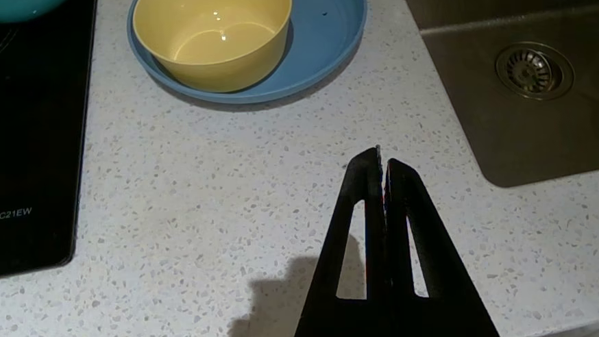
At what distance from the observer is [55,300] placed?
300 mm

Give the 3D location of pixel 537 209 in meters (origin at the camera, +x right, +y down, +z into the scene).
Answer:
(0.169, 0.029, 0.303)

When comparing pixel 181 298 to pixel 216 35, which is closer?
pixel 181 298

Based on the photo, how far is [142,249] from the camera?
31.4cm

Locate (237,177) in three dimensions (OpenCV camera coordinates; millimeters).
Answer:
(-46, 7, 340)

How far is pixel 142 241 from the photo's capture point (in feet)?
1.045

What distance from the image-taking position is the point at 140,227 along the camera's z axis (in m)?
0.324

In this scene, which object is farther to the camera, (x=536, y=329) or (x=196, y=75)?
(x=196, y=75)

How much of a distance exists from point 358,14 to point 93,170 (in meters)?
0.251

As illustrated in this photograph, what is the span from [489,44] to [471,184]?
18.23 inches

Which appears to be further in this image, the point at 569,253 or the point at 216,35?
the point at 216,35

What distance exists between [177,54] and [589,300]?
0.367 m

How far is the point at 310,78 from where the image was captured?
0.355 m

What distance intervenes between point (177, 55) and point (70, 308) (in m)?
0.218

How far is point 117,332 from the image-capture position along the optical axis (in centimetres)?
28.5

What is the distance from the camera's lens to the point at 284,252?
0.998ft

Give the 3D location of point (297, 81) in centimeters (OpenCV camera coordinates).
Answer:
(-0.1, -7.2, 37.4)

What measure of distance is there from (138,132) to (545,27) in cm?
66.2

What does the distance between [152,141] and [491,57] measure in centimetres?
54.2

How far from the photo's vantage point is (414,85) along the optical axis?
1.223 ft

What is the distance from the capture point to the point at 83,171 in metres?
0.354
